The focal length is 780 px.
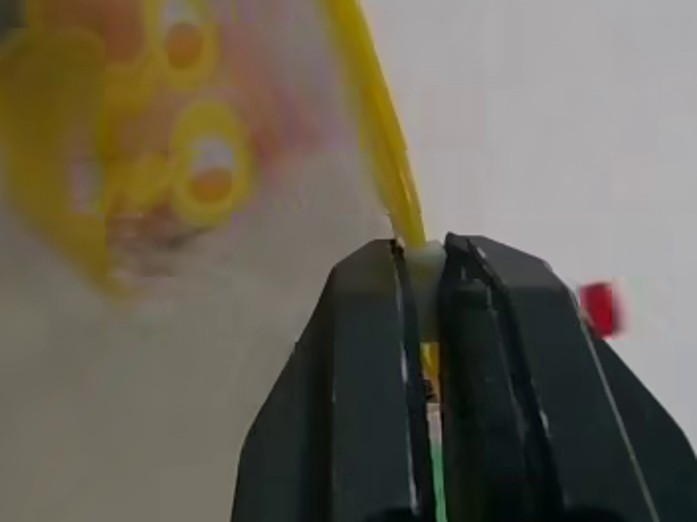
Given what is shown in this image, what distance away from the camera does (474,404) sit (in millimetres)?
69

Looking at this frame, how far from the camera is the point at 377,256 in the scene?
0.09 metres

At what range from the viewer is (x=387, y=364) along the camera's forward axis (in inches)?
2.78

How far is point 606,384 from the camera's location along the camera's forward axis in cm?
6.8

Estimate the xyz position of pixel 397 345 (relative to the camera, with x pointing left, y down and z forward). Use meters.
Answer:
(-0.004, 0.008, 0.073)

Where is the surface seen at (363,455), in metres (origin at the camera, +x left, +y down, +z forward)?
(-0.001, 0.015, 0.063)

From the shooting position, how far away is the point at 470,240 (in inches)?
3.48

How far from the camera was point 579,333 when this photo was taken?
7.3cm

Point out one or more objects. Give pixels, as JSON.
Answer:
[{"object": "snacks", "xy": [92, 131]}]

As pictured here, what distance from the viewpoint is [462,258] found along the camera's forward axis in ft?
0.29

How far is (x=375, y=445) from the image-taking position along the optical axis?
6.4cm
